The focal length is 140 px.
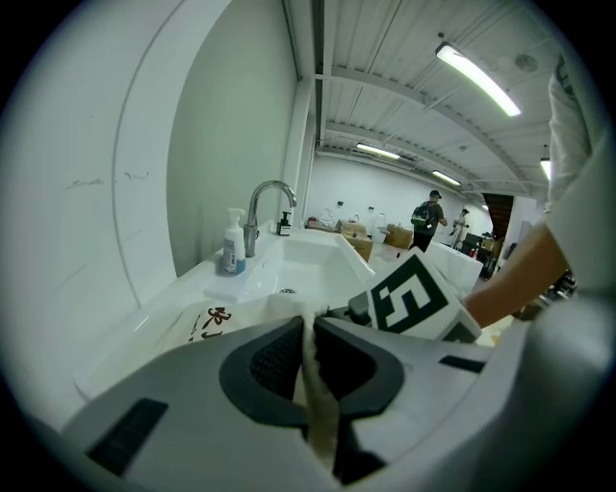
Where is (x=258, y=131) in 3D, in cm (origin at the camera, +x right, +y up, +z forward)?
(-31.1, 72.9, 75.2)

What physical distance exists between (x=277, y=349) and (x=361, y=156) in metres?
5.136

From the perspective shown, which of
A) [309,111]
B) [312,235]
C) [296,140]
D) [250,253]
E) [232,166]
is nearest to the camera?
[250,253]

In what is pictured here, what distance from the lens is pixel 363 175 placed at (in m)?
4.213

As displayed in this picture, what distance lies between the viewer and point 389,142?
2.851 metres

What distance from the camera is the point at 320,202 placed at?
14.713ft

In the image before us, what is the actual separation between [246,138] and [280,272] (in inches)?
29.17

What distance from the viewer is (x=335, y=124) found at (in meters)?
2.853

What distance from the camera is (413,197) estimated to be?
13.923 feet

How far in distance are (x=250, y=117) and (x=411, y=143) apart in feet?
13.701

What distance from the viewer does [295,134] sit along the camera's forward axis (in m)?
1.502

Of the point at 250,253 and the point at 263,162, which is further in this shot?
the point at 263,162

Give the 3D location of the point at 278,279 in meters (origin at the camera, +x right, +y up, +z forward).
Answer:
(-0.130, -0.151, 0.636)

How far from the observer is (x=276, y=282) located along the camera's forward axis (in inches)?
23.81

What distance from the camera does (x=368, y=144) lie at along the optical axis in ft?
10.509

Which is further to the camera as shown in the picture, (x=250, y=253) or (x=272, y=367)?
(x=250, y=253)

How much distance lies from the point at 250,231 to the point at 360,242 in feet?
8.008
